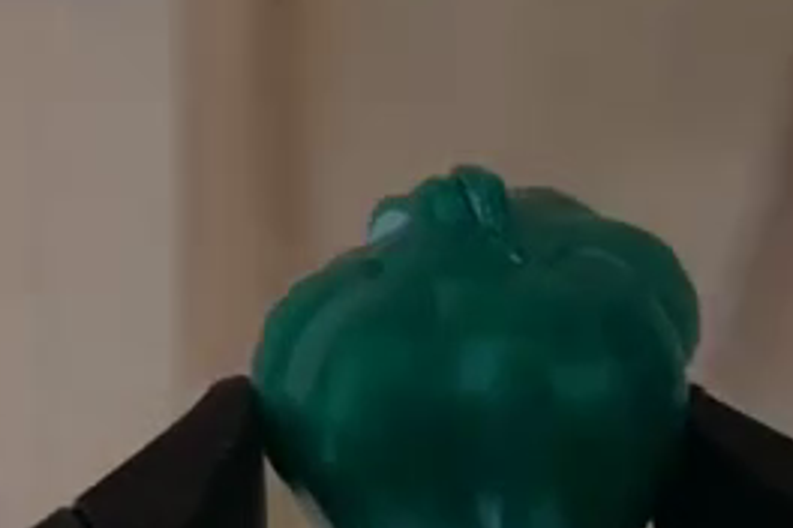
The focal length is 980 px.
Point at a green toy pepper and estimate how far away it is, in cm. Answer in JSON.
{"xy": [470, 361], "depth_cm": 8.7}
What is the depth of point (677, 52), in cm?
14.1
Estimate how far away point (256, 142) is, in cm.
16.3
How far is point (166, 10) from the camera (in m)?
0.155
